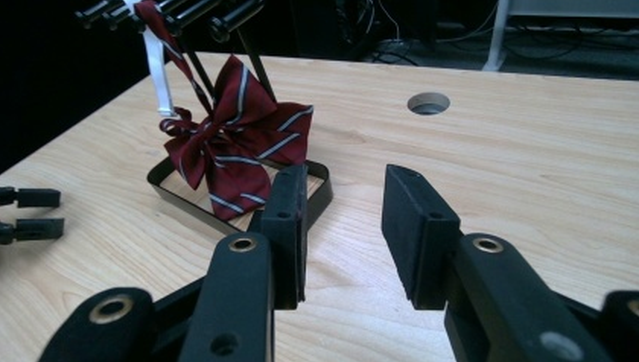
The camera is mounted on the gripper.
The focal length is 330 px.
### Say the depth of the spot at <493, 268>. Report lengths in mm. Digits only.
62

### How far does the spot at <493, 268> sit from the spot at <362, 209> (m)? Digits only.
0.25

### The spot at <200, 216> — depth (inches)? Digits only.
13

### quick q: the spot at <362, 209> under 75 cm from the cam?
Yes.

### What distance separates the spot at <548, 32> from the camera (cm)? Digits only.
166

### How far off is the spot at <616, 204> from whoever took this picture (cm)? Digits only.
26

